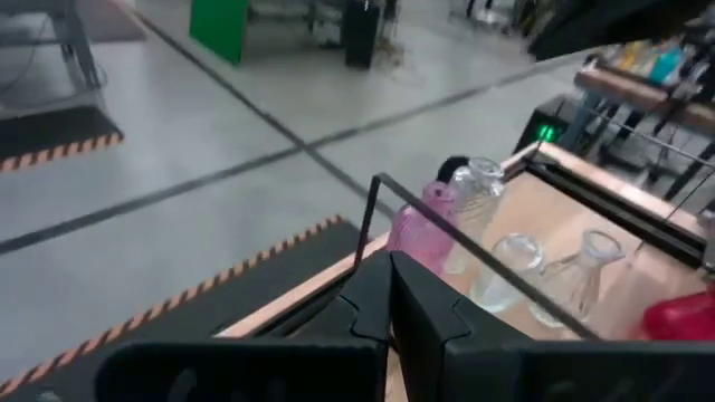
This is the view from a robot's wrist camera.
depth at the spot at x=152, y=134 - 6.7 ft
line length the spot at x=152, y=134 to the spot at x=378, y=28 - 7.1 ft
est. distance the spot at x=303, y=112 to the spot at x=88, y=169 - 4.4 ft
distance from the spot at x=270, y=152 to the spot at x=267, y=133 - 0.7 ft
the spot at x=267, y=133 depth - 7.5 ft
